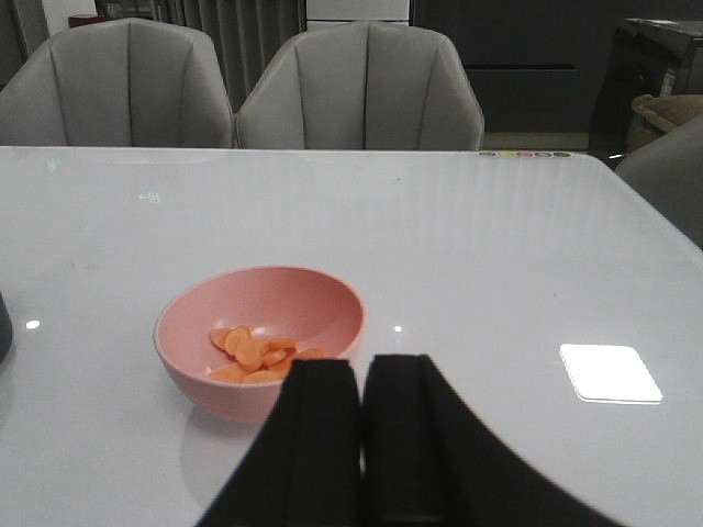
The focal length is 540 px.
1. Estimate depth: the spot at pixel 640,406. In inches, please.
13.7 in
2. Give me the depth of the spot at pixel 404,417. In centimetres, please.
10.2 cm
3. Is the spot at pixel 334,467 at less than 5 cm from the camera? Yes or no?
no
